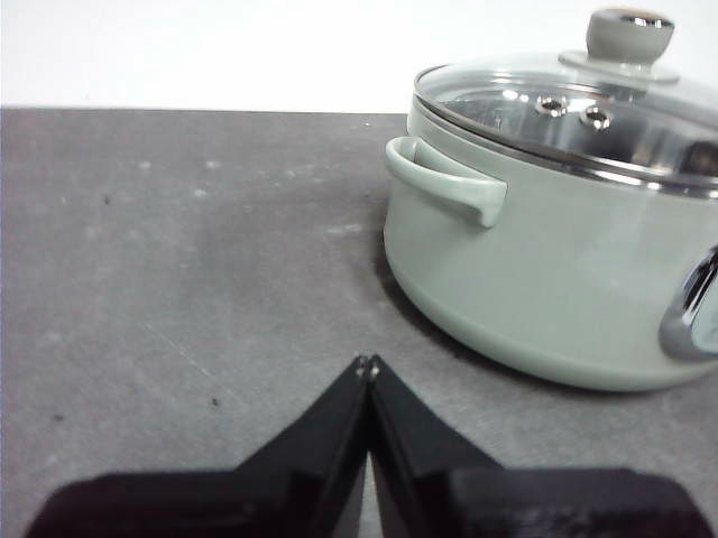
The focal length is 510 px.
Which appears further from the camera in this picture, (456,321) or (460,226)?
(456,321)

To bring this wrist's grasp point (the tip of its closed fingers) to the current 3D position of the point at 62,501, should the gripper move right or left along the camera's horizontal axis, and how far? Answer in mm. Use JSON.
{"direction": "left", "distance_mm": 32}

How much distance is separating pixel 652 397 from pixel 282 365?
225 millimetres

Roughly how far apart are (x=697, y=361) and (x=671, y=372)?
14 mm

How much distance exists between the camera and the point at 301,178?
21.03 inches

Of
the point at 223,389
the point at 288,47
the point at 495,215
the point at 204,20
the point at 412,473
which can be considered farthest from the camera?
the point at 288,47

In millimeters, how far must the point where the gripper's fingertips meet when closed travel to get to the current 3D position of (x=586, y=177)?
156

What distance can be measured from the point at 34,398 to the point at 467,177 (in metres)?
0.247

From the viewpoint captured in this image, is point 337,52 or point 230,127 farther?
point 337,52

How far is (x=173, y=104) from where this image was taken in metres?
0.684

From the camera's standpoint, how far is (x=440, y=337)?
1.108 feet

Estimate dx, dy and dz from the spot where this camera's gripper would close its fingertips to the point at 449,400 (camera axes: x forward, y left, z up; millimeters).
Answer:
(159, -47, -48)

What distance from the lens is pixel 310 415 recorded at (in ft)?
0.320

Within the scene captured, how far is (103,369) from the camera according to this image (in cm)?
28.1

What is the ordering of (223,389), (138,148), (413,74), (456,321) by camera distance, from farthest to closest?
(413,74)
(138,148)
(456,321)
(223,389)

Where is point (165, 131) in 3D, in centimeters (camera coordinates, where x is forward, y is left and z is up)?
(60.4, 23.8, 16.3)

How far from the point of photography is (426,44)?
29.89 inches

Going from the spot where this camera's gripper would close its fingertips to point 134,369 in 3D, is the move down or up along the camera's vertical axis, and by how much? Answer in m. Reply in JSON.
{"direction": "down", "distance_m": 0.028}

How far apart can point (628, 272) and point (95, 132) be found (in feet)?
1.846

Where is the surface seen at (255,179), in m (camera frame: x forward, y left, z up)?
(0.518, 0.114, 0.091)

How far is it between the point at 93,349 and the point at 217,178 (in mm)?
256

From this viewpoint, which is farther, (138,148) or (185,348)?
(138,148)

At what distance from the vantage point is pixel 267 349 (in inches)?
12.21

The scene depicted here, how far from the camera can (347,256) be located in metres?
0.413

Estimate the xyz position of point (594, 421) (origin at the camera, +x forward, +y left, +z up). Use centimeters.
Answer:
(29.0, -12.8, -8.6)

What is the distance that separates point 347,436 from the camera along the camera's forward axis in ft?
0.306

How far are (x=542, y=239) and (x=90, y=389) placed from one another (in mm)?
244
